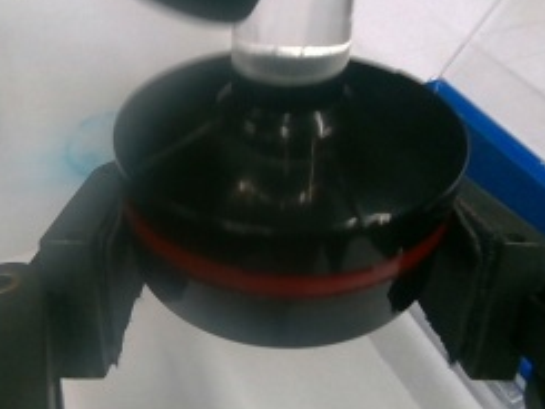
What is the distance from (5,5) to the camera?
0.881 feet

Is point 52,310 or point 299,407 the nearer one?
point 52,310

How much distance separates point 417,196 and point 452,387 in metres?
0.11

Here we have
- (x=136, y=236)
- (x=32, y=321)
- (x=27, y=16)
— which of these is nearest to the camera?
(x=32, y=321)

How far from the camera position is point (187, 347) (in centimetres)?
15.3

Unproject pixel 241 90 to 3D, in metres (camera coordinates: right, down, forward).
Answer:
(-0.005, -0.017, 0.072)

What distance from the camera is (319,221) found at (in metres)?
0.07

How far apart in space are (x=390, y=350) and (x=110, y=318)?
4.48 inches

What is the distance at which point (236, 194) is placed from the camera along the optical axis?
0.07 metres

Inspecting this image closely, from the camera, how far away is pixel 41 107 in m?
0.22

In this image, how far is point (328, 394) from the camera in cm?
15.1

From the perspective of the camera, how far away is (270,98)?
2.78 inches

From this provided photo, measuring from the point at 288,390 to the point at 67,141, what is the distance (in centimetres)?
13.7

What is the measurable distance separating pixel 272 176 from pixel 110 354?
1.49 inches

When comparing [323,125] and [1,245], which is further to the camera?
[1,245]

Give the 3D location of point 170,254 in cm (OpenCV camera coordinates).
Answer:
(-1.6, 0.8, 7.4)

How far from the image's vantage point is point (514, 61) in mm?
307
